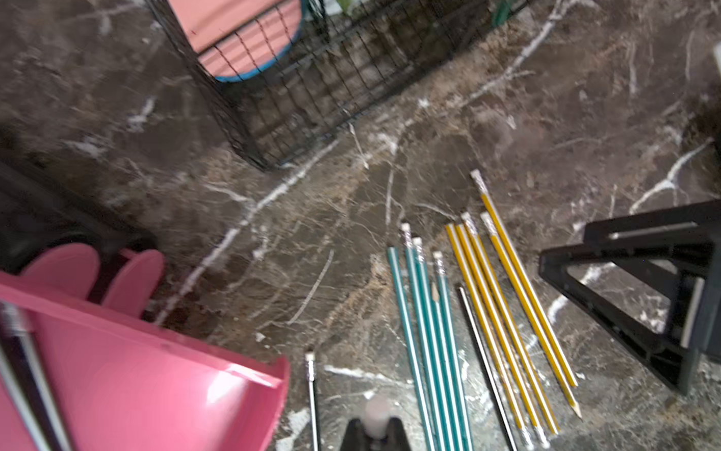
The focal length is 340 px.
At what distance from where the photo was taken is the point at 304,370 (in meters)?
0.278

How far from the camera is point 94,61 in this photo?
0.955 ft

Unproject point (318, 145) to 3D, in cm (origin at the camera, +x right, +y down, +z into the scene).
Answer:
(-3.4, -6.1, 28.9)

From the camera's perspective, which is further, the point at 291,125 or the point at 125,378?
the point at 291,125

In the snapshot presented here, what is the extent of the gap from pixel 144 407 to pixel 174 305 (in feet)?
0.388

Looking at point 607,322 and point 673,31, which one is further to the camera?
point 673,31

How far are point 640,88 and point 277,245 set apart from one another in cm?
34.0

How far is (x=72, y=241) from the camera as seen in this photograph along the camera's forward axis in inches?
8.48

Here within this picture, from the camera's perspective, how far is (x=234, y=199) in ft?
0.938

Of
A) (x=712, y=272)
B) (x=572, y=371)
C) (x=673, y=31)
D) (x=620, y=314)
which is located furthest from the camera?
(x=673, y=31)

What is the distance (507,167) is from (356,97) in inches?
5.50

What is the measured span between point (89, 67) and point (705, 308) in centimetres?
41.2

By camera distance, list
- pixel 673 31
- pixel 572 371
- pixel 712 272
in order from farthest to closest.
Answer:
pixel 673 31 > pixel 572 371 > pixel 712 272

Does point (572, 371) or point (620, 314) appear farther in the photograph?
point (572, 371)

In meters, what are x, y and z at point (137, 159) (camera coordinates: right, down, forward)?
(-0.178, -0.049, 0.287)

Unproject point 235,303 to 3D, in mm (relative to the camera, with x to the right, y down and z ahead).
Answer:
(-101, 60, 281)

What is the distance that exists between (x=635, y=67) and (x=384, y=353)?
32.1 cm

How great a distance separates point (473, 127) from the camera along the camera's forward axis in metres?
0.293

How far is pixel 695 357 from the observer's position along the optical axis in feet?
0.416

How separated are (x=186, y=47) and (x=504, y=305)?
32.3cm

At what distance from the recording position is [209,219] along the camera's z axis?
0.934ft

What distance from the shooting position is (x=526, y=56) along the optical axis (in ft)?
0.974

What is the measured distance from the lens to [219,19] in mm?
278
